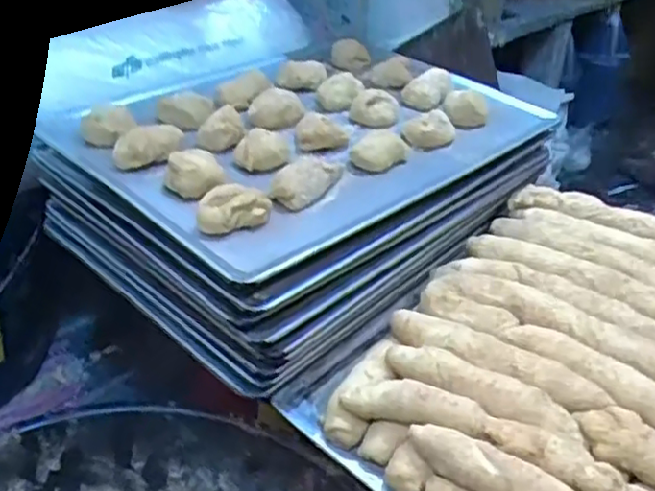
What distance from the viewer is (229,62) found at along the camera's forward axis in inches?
32.13

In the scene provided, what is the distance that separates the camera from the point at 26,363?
36.04 inches

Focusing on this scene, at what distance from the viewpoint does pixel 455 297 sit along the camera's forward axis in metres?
0.586

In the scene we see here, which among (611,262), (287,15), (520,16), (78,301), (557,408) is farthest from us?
(520,16)

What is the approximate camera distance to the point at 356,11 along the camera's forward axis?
3.119ft

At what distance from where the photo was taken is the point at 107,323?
102.1cm

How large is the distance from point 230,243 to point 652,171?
128.0 centimetres

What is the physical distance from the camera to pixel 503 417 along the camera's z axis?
1.614 feet

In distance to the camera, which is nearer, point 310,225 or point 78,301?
point 310,225

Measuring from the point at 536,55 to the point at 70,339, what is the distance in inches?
40.65

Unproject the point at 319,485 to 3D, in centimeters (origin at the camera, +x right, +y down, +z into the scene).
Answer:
(-0.8, 24.7, 68.2)

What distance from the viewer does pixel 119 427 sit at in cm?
71.4

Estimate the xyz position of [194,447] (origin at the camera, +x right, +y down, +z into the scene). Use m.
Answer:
(-0.146, 0.221, 0.727)

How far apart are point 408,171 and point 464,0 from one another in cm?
69.3

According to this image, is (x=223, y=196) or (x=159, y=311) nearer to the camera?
(x=223, y=196)

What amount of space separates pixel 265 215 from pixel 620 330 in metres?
0.313

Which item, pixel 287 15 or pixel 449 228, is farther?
pixel 287 15

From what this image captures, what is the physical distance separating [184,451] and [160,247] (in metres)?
0.302

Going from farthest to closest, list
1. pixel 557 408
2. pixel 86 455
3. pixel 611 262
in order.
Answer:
pixel 86 455 > pixel 611 262 > pixel 557 408

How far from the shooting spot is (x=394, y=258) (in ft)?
1.935

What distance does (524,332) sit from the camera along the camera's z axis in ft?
1.832

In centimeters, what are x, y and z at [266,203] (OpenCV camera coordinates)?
(-5.0, -3.4, 54.0)

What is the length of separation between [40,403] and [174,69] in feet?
1.616
